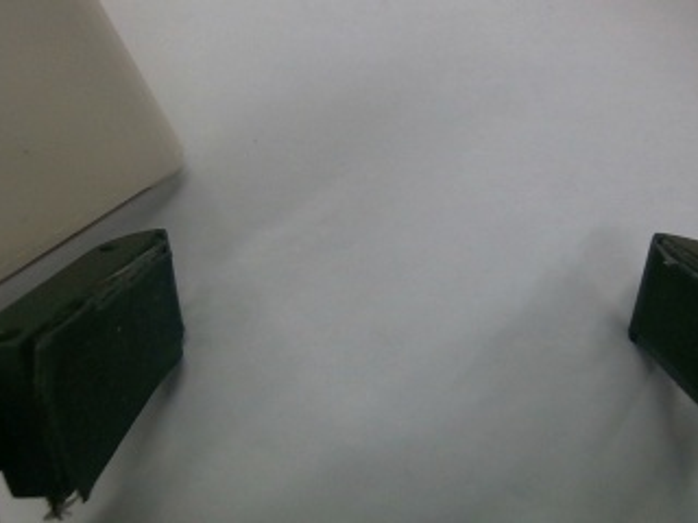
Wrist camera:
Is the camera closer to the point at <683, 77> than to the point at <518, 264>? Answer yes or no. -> No
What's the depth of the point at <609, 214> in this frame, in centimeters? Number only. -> 10.5
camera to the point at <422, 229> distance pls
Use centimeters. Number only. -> 10.4
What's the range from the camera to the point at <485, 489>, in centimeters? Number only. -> 8.4
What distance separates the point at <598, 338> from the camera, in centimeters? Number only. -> 9.4
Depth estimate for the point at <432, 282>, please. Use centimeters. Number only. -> 9.9
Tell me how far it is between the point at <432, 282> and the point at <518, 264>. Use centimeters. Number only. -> 1.9
